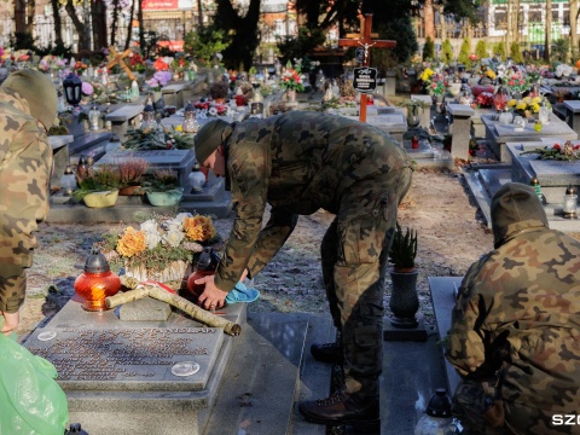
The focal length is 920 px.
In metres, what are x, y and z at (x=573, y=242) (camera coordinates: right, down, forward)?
(1.11, 0.10, 3.64)

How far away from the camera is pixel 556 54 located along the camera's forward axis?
3324 centimetres

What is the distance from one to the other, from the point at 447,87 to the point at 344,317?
16.6 m

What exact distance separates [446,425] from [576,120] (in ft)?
44.2

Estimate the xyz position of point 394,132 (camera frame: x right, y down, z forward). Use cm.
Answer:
(160, -130, 1417)

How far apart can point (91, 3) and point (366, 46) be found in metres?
22.7

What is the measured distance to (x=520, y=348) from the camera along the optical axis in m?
3.52

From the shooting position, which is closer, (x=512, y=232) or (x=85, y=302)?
(x=512, y=232)

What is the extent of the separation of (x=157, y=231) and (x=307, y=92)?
19.1 metres

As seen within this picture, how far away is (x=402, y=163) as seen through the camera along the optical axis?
4.90 metres

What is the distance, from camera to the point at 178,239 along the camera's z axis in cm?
625

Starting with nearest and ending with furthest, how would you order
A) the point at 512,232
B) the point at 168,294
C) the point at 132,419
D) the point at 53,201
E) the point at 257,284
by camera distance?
the point at 512,232 → the point at 132,419 → the point at 168,294 → the point at 257,284 → the point at 53,201

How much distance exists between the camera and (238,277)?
517cm

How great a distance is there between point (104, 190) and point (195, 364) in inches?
237

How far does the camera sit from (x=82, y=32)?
113 feet

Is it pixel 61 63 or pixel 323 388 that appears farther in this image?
pixel 61 63

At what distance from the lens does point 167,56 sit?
3115 centimetres

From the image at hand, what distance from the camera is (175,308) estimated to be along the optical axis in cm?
581

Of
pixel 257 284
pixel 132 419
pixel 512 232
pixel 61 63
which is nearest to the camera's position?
pixel 512 232

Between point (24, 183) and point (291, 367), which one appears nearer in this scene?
point (24, 183)

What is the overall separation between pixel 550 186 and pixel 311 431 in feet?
20.8

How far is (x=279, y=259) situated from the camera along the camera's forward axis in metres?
9.06

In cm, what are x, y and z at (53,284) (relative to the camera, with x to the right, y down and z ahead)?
(-208, 59, 806)
